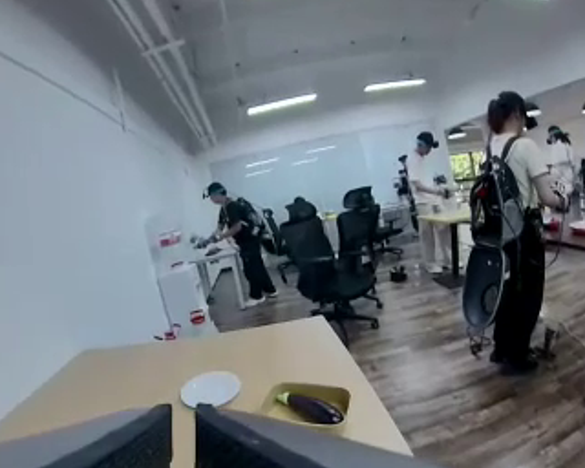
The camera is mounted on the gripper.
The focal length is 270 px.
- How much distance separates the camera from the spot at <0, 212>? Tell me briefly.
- Looks like 0.58 meters.
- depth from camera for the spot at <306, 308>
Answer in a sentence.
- I'd estimate 2.95 meters.
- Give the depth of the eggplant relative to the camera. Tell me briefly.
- 0.48 meters.
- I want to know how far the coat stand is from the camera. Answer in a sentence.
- This photo doesn't show any coat stand.
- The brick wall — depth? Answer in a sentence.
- I'd need a view that shows the brick wall, and this one doesn't.
